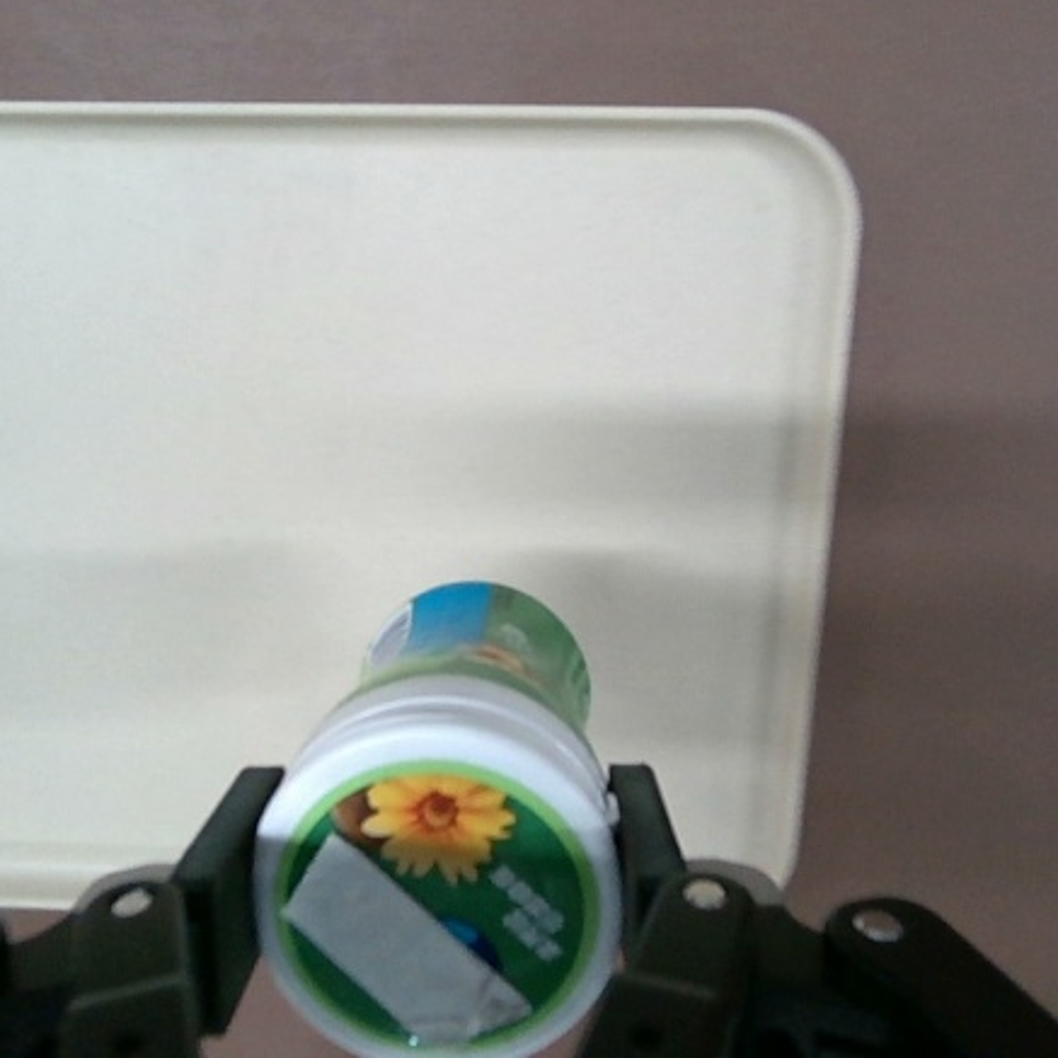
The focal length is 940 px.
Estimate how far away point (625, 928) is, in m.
0.12
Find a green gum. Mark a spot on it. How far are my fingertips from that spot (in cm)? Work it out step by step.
Where the fingertips would meet: at (448, 798), depth ≈ 15.5 cm
Green gum: at (439, 889), depth ≈ 12.8 cm
Forward = object depth − fingertip depth = 12.8 − 15.5 = -2.7 cm
Right of the fingertips ≈ 0.0 cm
Down from the fingertips ≈ 0.3 cm
Straight-line distance = √(forward² + right² + down²) = √((-2.7)² + 0.0² + 0.3²) = 2.7 cm
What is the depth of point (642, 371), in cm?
28.9
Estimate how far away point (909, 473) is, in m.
0.30
